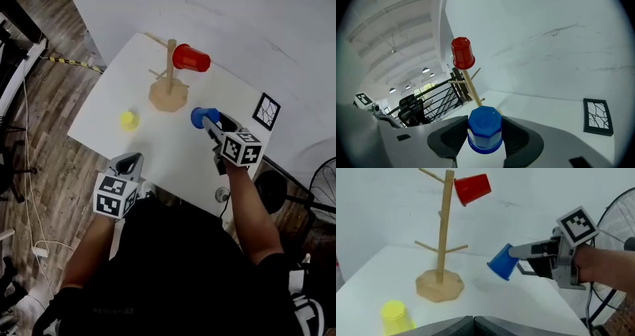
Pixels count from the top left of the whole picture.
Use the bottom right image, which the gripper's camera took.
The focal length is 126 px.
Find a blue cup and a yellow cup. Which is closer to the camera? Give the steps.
Blue cup: at (502, 261), depth ≈ 29.3 cm
Yellow cup: at (396, 314), depth ≈ 20.6 cm
Comparison: 20.6 < 29.3
Closer: yellow cup
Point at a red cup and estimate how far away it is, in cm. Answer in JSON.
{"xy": [473, 189], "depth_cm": 27.0}
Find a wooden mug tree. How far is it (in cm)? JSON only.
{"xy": [441, 254], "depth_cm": 36.0}
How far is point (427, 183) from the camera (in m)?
0.502
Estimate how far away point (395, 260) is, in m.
0.491
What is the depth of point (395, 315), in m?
0.203
